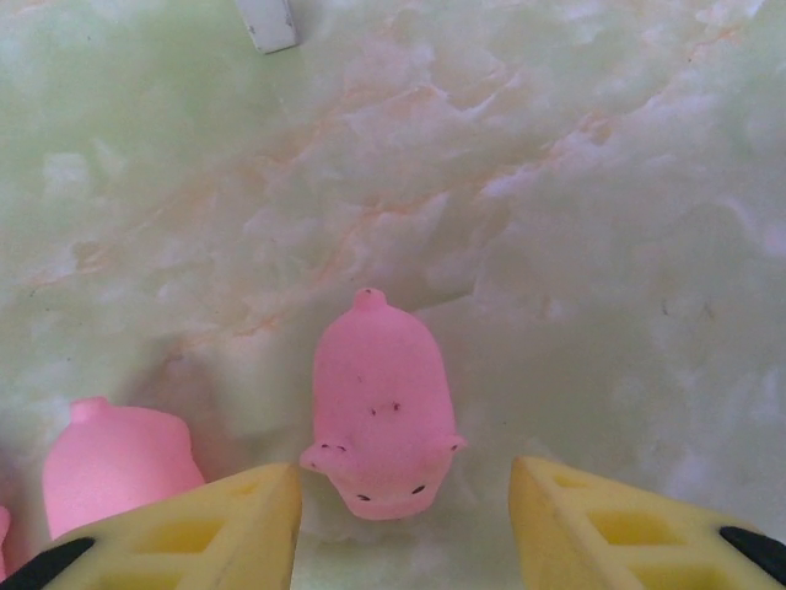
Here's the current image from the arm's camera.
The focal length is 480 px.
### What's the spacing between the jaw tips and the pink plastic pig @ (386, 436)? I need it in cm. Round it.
around 1 centimetre

